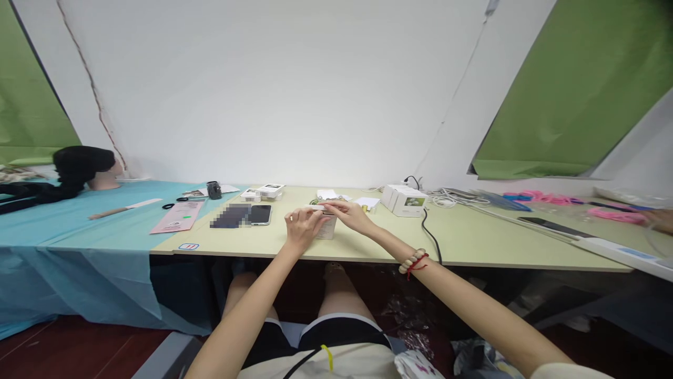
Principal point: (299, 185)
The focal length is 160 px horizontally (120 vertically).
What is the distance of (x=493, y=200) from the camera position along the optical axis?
730 millimetres

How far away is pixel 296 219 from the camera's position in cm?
35.0

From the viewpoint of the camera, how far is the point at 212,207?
1.863 feet

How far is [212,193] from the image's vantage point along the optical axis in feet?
2.148

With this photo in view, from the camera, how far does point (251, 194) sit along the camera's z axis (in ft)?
2.125

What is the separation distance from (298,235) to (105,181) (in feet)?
3.195

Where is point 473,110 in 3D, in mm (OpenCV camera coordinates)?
(749, -428, 708)

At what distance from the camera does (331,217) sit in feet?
1.225

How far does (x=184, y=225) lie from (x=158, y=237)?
0.062 m

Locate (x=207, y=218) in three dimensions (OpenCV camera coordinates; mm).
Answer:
(-275, 128, 491)

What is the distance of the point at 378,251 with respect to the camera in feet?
1.242

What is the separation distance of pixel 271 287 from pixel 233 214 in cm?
30.7

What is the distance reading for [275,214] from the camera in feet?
1.790

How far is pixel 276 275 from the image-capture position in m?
0.296

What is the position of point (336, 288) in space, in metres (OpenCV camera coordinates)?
(0.125, 0.450, 0.545)

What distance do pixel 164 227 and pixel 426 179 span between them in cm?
112.7

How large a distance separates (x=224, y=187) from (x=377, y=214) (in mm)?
674
